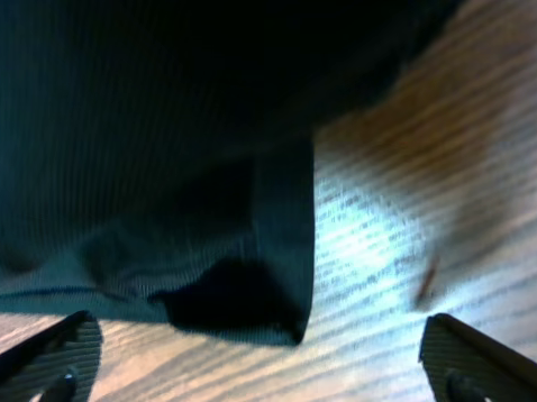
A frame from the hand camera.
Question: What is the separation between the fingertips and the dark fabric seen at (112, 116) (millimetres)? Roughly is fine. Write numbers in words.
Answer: Sixty-three millimetres

